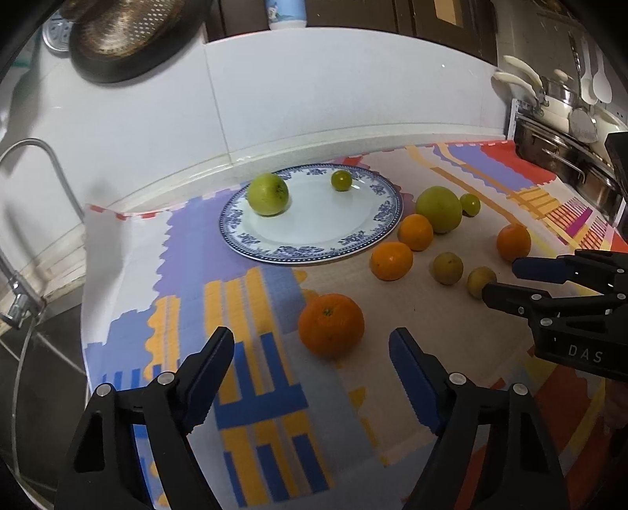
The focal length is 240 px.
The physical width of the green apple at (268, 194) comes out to 0.050 m.
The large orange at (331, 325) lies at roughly 0.137 m from the camera.
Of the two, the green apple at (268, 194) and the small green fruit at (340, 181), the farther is the small green fruit.
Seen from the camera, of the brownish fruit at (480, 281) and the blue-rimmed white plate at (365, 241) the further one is the blue-rimmed white plate.
